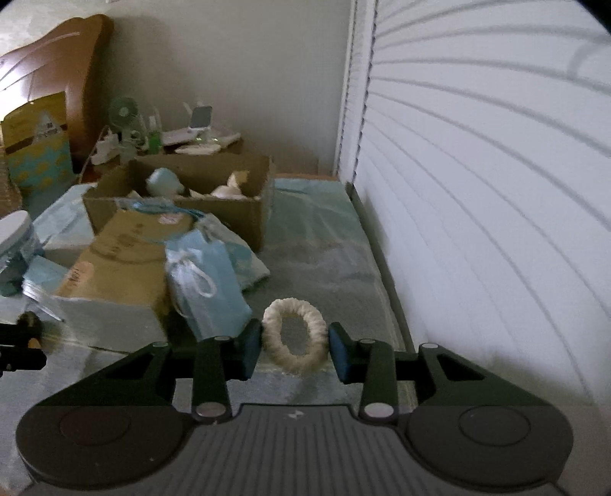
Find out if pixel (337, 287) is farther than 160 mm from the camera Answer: Yes
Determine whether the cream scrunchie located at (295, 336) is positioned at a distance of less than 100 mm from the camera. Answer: No
